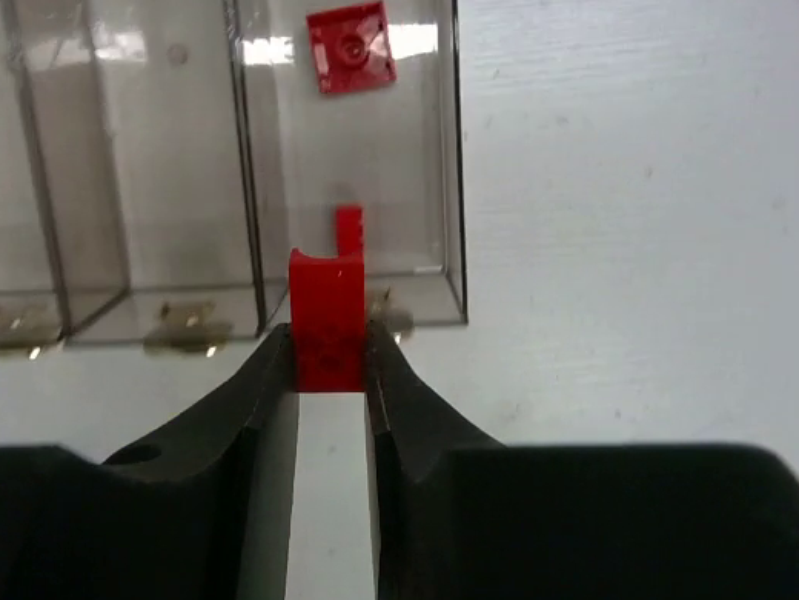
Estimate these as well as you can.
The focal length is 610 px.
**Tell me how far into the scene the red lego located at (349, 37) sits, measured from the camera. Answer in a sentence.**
The red lego located at (349, 37) lies at roughly 10.0 in from the camera.

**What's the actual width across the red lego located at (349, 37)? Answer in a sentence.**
The estimated width of the red lego located at (349, 37) is 1.3 in.

